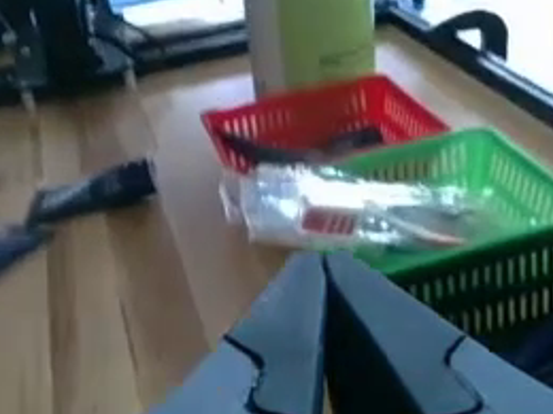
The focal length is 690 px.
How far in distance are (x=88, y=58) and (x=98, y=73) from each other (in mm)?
19

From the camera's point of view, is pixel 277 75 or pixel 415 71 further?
pixel 415 71

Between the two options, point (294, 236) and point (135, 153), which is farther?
point (135, 153)

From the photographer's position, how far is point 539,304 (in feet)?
1.232

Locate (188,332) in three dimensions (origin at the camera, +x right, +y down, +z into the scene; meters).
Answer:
(-0.051, 0.072, 0.403)

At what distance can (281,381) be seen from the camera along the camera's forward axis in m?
0.066

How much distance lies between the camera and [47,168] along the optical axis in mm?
585

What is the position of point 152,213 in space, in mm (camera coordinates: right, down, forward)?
(-93, 4, 513)

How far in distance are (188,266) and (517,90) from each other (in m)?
0.336

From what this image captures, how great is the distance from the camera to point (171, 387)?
37.0 cm

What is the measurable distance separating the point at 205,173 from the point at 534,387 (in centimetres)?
49.8

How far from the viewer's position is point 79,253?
1.567 ft

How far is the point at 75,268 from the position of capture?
464 mm

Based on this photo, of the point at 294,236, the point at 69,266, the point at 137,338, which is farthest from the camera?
the point at 69,266

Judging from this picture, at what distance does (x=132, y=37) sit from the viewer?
78.2 centimetres

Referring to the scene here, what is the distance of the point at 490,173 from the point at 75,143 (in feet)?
1.193

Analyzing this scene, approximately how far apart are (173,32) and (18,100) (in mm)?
195

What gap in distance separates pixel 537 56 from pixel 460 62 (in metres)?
2.281

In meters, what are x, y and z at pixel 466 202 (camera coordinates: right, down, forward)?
(0.114, -0.003, 0.416)

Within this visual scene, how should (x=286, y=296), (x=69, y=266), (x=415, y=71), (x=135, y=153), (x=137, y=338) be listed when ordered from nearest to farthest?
(x=286, y=296)
(x=137, y=338)
(x=69, y=266)
(x=135, y=153)
(x=415, y=71)

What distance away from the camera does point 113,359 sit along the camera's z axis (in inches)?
15.37

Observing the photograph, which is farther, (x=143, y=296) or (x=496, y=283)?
(x=143, y=296)

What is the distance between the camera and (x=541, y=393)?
64 mm
